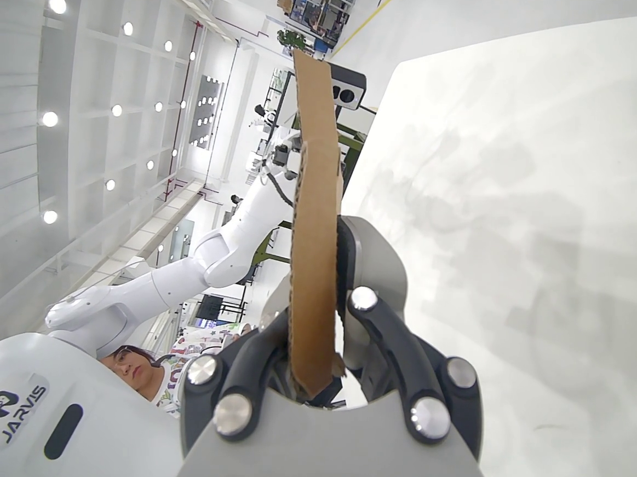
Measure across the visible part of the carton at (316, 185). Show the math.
Real span ≈ 13.1 cm
Endpoints: (312, 396), (319, 61)
Span in the image = sqrt((319 - 312)^2 + (396 - 61)^2) = 335 px
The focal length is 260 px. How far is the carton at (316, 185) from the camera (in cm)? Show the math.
Distance = focal length * real span / span in the image = 260 * 13.1 / 335 = 10.2 cm
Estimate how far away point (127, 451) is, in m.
0.323
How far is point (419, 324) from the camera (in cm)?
33.2
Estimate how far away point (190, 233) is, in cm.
552.3
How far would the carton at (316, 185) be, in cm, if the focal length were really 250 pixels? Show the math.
Distance = focal length * real span / span in the image = 250 * 13.1 / 335 = 9.8 cm
